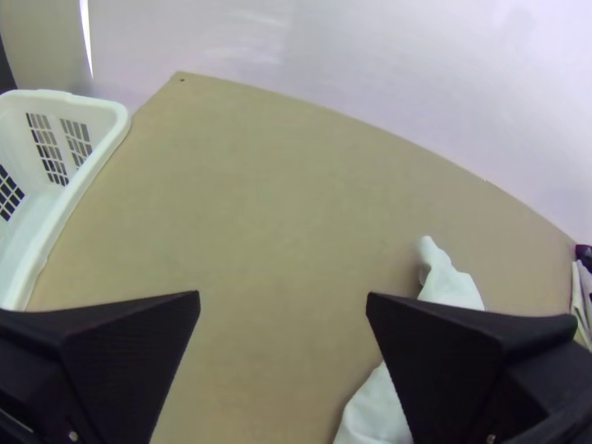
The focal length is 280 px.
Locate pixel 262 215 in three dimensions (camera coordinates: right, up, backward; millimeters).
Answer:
(-34, 7, -290)

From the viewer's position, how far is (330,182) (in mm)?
337

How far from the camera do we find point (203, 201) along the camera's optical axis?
28.2 cm

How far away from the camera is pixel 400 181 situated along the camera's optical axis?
370 mm

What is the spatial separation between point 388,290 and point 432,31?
427 millimetres

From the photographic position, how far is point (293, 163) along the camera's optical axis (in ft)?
1.113

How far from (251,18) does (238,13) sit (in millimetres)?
26

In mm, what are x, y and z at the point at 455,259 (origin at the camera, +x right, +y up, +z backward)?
(207, -47, -323)

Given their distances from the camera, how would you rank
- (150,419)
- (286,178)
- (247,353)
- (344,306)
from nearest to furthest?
(150,419)
(247,353)
(344,306)
(286,178)

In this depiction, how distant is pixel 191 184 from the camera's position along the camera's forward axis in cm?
29.1

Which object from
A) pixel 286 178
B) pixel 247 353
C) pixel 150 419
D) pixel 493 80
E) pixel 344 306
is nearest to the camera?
pixel 150 419

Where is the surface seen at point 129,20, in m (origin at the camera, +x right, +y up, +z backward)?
(-0.359, 0.449, -0.427)

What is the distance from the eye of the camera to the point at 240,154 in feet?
1.076

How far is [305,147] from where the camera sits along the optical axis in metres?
0.359

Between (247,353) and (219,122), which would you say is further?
(219,122)

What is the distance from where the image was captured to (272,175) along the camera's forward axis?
1.054 ft

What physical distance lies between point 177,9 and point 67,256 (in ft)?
1.626

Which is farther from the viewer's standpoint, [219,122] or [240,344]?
[219,122]

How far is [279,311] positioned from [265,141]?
0.211 meters

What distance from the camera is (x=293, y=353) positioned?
0.224 metres

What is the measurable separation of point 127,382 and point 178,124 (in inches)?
13.60

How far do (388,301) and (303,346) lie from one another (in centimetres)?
16.1

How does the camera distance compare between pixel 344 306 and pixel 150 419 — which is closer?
pixel 150 419
